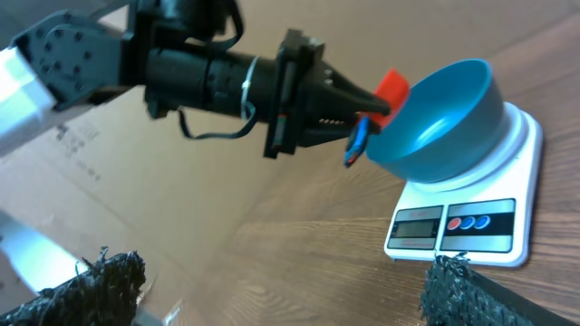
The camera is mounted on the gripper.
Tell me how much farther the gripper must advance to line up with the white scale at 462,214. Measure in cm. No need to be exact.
18 centimeters.
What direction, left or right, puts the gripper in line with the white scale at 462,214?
Right.
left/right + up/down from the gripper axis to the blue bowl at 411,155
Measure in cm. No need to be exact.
Right 13 centimeters; down 5 centimeters.
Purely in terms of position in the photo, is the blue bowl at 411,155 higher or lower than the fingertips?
Higher.
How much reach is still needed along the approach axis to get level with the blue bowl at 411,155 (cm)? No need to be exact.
21 centimeters.
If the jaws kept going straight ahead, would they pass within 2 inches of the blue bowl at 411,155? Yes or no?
No.
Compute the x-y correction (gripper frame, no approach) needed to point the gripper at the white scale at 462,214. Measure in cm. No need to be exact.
Right 18 centimeters; down 11 centimeters.
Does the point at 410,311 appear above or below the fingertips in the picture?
Below.
